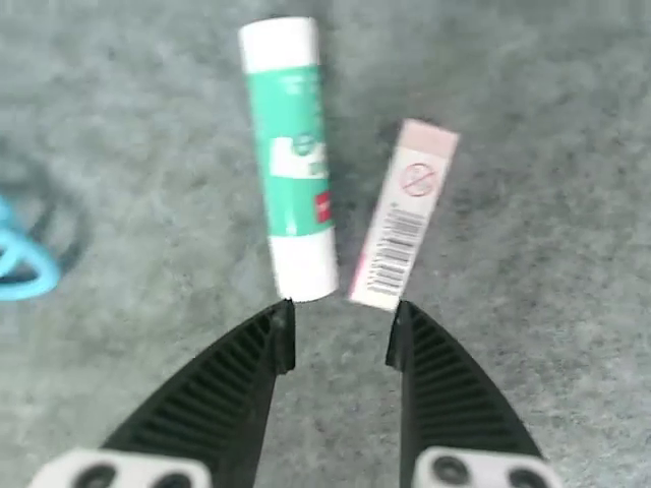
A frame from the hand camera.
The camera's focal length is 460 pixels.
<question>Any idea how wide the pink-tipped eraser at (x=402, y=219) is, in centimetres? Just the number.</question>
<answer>1.7</answer>
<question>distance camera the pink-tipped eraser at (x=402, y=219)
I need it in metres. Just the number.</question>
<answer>0.147</answer>
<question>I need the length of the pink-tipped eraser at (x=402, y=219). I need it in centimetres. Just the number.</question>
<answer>6.1</answer>
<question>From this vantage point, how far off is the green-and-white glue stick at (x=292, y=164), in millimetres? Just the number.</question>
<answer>135</answer>
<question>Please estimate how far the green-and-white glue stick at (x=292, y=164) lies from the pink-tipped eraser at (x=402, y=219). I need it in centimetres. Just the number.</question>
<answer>3.9</answer>
